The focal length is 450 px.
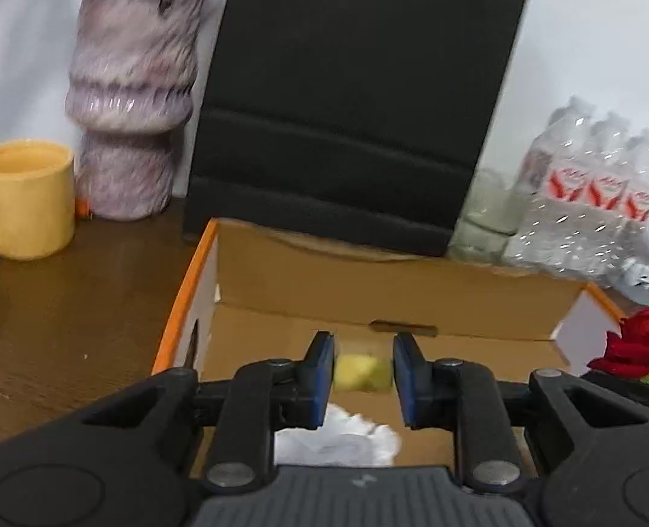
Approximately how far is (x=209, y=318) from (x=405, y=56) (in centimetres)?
26.5

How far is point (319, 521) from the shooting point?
0.053 metres

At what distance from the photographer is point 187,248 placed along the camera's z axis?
41.5 centimetres

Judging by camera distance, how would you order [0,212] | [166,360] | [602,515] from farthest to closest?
[0,212] → [166,360] → [602,515]

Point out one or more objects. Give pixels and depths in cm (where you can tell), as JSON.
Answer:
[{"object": "blurred yellow block", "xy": [362, 372]}, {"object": "open cardboard box", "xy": [398, 285], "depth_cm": 35.1}]

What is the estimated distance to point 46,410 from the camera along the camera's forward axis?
222 mm

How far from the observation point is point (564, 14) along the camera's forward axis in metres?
0.418

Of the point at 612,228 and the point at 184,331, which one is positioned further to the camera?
the point at 612,228

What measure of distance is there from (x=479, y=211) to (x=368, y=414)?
29.9 cm

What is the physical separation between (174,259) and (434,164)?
251 millimetres

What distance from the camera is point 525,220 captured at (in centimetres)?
49.7

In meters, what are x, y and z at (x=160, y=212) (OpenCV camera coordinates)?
(-0.177, -0.053, 0.462)

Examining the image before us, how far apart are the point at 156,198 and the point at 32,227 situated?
146 mm

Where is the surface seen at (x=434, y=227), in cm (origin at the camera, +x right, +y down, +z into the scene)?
(10.6, -3.4, 42.4)

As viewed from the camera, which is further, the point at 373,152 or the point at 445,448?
the point at 373,152

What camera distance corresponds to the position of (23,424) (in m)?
0.207

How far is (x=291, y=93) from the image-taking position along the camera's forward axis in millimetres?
369

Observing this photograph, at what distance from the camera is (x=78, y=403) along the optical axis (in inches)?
9.25
